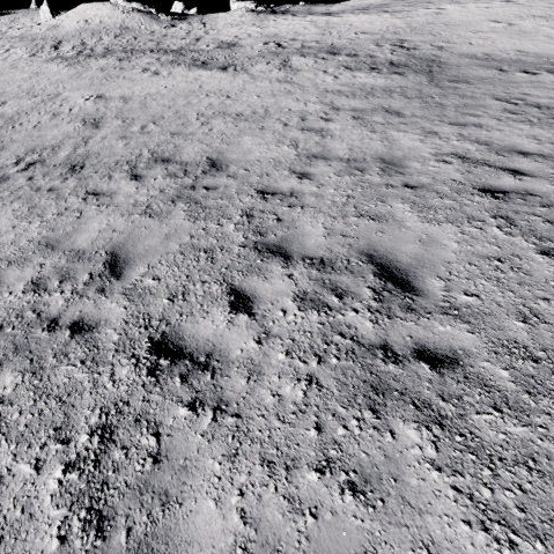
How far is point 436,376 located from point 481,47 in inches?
768

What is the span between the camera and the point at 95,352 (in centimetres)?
434

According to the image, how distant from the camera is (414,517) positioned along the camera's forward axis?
2.58m

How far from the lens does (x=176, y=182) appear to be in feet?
27.4

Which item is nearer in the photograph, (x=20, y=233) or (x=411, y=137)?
(x=20, y=233)

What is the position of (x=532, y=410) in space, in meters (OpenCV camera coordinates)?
(2.10, 1.08, 3.05)

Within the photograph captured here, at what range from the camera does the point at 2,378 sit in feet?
13.8

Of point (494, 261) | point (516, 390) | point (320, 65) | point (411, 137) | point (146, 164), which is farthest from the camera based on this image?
point (320, 65)

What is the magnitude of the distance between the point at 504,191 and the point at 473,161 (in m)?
1.55

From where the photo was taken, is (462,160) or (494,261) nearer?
(494,261)

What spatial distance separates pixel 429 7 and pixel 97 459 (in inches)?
1441

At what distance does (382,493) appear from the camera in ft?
8.95

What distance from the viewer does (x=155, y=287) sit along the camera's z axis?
5.19 metres

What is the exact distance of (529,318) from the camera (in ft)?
12.5

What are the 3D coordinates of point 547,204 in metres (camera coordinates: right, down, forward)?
(4.29, -1.16, 5.63)

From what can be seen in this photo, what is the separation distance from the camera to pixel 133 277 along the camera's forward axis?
5478 mm

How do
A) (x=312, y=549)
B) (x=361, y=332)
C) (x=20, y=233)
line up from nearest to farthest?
(x=312, y=549), (x=361, y=332), (x=20, y=233)

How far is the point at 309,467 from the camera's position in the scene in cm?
295

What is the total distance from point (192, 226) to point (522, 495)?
5.59 metres

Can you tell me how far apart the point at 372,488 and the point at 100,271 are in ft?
15.7

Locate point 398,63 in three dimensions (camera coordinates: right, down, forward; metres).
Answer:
(5.47, -9.64, 15.74)

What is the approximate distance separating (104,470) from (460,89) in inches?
555

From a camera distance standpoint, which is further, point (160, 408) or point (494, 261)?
point (494, 261)
